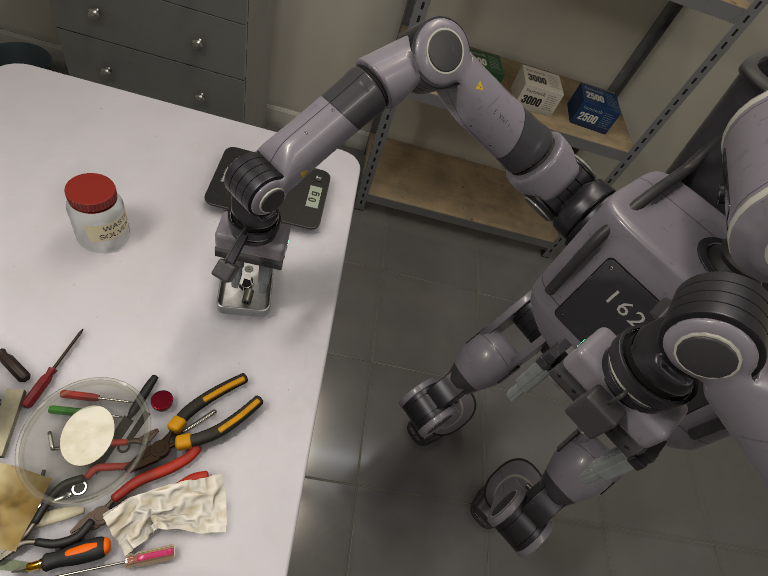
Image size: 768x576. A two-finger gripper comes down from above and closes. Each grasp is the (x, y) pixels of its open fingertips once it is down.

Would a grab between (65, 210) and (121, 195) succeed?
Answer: Yes

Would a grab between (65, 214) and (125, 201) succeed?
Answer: Yes

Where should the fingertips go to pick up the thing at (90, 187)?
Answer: [[61, 207], [125, 198]]

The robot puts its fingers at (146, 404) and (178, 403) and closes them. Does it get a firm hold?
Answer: Yes

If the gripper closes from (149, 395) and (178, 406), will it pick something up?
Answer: Yes

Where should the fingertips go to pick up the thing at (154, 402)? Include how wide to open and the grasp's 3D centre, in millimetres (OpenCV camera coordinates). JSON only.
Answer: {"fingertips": [[143, 409], [180, 397]], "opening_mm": 50, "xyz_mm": [-316, 164, 698]}

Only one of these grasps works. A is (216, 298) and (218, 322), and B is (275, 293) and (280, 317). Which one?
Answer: A

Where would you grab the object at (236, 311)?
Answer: [[249, 328], [253, 303]]

